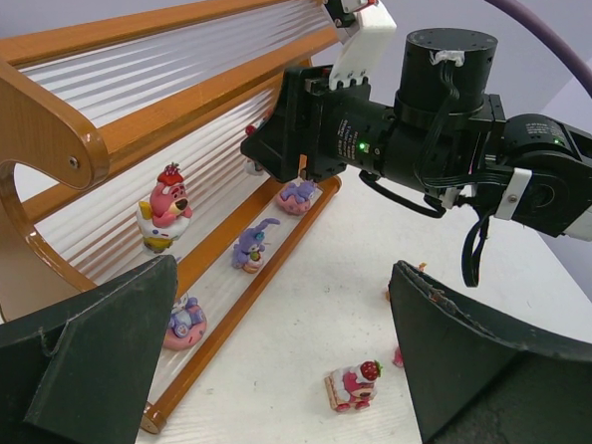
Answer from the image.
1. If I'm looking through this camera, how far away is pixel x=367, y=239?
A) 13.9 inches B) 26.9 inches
B
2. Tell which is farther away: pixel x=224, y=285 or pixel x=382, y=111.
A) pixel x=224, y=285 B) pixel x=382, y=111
A
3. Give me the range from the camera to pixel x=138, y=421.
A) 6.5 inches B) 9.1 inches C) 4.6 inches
C
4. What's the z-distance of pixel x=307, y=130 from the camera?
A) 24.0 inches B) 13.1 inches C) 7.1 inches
B
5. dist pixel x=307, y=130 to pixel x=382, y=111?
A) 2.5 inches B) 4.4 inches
A
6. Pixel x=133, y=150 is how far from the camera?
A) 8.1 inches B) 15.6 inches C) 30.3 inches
A
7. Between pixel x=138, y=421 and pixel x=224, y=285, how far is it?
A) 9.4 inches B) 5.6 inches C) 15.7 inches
C
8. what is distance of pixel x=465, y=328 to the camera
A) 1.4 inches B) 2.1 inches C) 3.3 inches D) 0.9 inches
C
